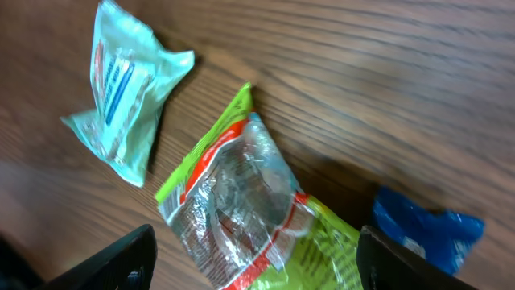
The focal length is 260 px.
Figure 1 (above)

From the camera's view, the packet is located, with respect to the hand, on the left.
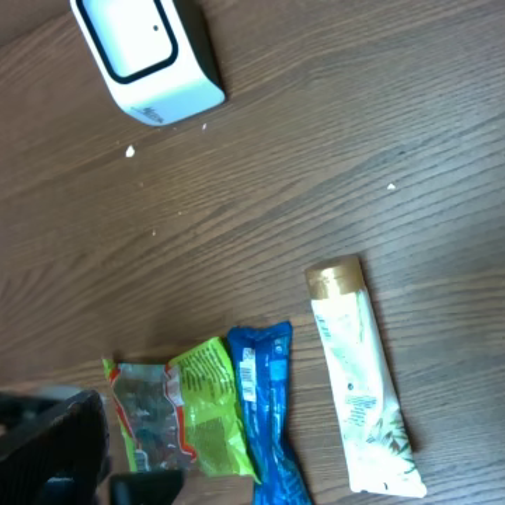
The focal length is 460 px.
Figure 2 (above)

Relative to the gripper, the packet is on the right.
